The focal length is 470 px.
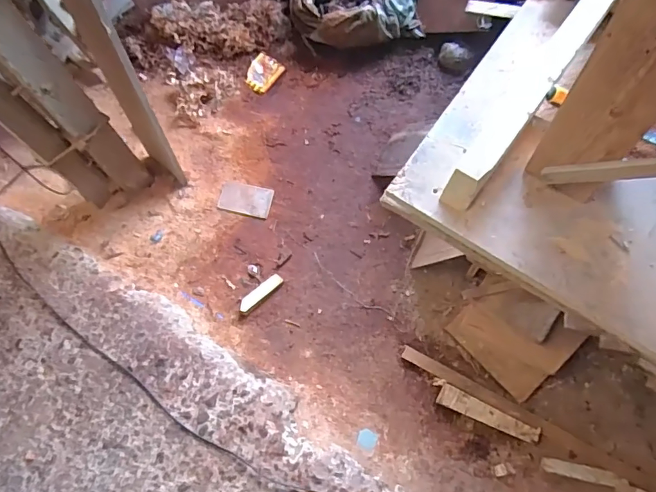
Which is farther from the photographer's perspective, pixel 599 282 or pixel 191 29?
pixel 191 29

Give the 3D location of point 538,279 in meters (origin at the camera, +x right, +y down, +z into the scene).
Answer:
(0.298, 0.048, 0.660)

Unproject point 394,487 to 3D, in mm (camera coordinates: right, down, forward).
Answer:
(177, 644, 1249)

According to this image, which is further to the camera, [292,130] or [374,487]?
[292,130]

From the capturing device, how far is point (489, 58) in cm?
88.2

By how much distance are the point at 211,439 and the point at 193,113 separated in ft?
3.673

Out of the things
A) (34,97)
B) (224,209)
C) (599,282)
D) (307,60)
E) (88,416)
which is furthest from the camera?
(307,60)

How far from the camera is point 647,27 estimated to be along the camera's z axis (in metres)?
0.457

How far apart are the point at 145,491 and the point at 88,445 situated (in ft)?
0.654

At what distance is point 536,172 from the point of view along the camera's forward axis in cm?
70.1

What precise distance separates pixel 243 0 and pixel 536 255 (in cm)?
159.1

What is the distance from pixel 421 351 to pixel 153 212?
985mm

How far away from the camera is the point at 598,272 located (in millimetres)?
666

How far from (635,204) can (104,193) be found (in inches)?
55.61

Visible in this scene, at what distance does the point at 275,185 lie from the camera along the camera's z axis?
64.69 inches

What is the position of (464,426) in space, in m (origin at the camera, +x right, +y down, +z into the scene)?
(0.392, 0.517, 1.340)

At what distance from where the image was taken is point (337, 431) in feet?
4.352

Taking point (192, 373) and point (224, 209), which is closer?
point (192, 373)

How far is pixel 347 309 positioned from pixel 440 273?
12.43 inches

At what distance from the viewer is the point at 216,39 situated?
5.855 feet

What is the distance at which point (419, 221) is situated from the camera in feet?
2.449

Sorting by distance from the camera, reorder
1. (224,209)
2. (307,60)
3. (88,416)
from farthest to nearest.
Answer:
(307,60) > (224,209) > (88,416)

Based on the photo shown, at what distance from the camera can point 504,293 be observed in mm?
1251
